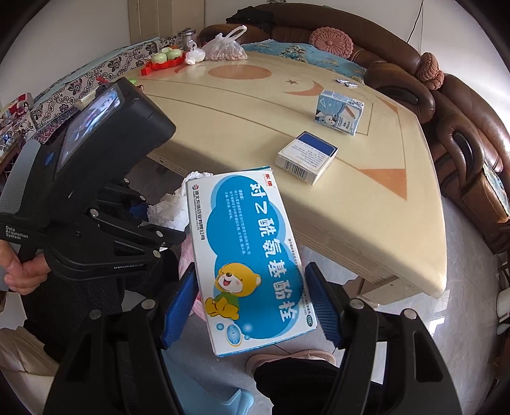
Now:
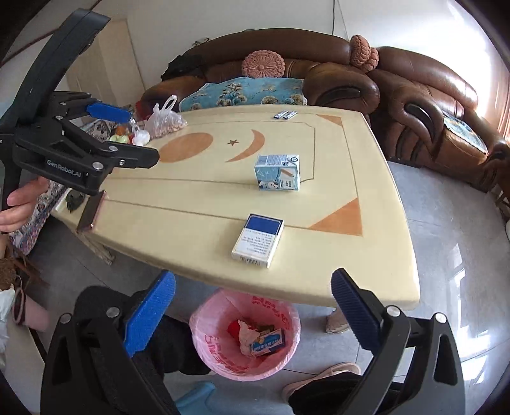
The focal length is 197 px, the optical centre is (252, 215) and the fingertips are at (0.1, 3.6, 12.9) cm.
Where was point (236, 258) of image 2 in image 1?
[280, 164]
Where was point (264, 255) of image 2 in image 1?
[314, 168]
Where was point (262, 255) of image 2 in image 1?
[312, 167]
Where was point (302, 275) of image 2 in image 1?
[345, 208]
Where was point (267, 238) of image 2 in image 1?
[320, 155]
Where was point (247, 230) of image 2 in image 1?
[299, 142]
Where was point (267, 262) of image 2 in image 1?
[316, 176]
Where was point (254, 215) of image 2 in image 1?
[308, 133]
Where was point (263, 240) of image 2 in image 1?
[316, 156]
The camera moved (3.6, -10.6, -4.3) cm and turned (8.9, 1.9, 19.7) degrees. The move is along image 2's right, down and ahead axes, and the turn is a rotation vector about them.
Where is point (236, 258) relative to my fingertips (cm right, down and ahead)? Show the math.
In image 1: (280, 164)
Lens distortion: small
Without the rotation = (280, 164) rotated by (-8.9, -1.9, -19.7) degrees = (260, 190)
Parallax in y = 190 - 258 = -68 px
Pixels from centre = 190 - 215 = -25 px
Depth = (focal length * move down - pixels from centre * move ahead) / parallax = (197 * (-10.6) - (-25) * (-4.3)) / (-68) = (-2088.2 - 107.5) / (-68) = -2195.7 / (-68) = 32.3 cm
Right of the camera = (x - centre x) * depth / focal length = (236 - 252) * 32.3 / 197 = -2.6 cm
Down from the camera = (y - centre y) * depth / focal length = (258 - 215) * 32.3 / 197 = 7.1 cm
From the fingertips = (right, down, depth) - fingertips = (-2.6, 7.1, 32.3) - (0.1, 3.6, 12.9) = (-2.7, 3.5, 19.4) cm
Between the fingers? no
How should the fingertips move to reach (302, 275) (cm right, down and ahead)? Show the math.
In image 1: (345, 208)
Lens distortion: too large to triangulate
Depth: about 28.8 cm
Right of the camera: about 7.7 cm
Down from the camera: about 9.3 cm
From the fingertips = (right, down, depth) - fingertips = (7.7, 9.3, 28.8) - (0.1, 3.6, 12.9) = (7.6, 5.7, 15.9) cm
Between the fingers? no
